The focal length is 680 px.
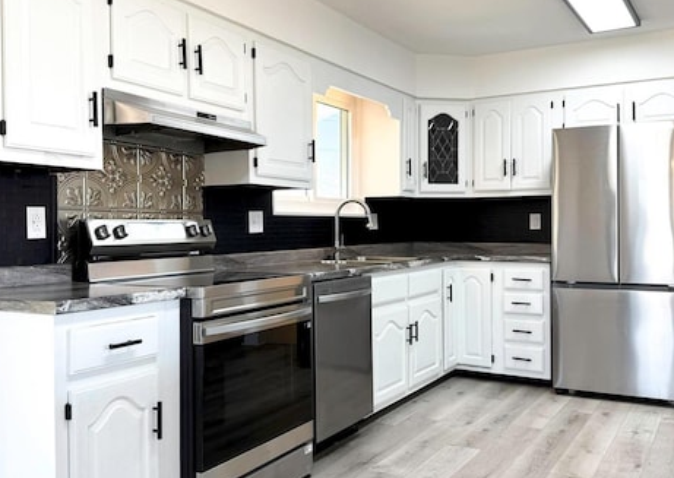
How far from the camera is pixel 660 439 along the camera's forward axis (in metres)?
3.39

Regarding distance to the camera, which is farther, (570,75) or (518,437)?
(570,75)

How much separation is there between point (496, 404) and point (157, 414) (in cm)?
244

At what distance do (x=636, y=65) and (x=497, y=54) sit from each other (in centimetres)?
93

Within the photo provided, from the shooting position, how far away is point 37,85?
7.28ft

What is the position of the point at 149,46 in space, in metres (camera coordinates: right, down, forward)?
(-0.73, -0.75, 2.63)

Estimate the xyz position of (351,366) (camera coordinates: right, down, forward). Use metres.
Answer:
(0.07, 0.61, 3.28)

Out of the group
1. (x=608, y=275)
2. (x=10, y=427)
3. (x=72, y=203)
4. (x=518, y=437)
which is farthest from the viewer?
(x=608, y=275)

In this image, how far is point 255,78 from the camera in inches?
125

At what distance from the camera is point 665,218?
395 cm

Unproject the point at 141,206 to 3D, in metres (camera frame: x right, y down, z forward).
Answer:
(-0.85, -0.14, 2.93)

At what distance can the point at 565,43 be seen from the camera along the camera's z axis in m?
4.55

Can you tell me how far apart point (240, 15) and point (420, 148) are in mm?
2117

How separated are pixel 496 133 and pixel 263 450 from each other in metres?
3.09

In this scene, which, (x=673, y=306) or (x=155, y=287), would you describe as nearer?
(x=155, y=287)

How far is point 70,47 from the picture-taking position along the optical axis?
2.33m

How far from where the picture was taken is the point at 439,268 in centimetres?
440

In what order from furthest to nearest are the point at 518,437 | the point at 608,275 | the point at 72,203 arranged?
the point at 608,275, the point at 518,437, the point at 72,203

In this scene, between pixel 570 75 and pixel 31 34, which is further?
pixel 570 75

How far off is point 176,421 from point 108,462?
28cm

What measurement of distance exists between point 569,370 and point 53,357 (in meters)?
3.29

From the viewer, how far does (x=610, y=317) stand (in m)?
4.10

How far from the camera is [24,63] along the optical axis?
2.18 metres
